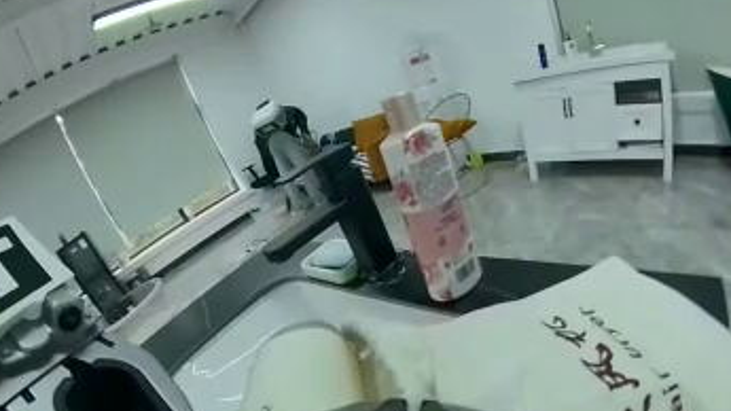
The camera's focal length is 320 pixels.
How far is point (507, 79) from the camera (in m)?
2.386
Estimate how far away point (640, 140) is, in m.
1.693
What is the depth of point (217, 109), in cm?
390.2
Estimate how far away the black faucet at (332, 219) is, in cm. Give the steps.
Actual span ≈ 14.6 cm
Edges: (262, 250), (373, 202)
Apparent span = √((373 - 262)² + (250 - 202)²) = 121 px
Distance from the camera = focal length · actual span / apparent span = 320 · 14.6 / 121 = 38.6 cm
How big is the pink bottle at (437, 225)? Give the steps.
Actual span ≈ 20.9 cm
Edges: (400, 96), (458, 298)
Apparent span = √((458 - 400)² + (298 - 96)²) = 210 px
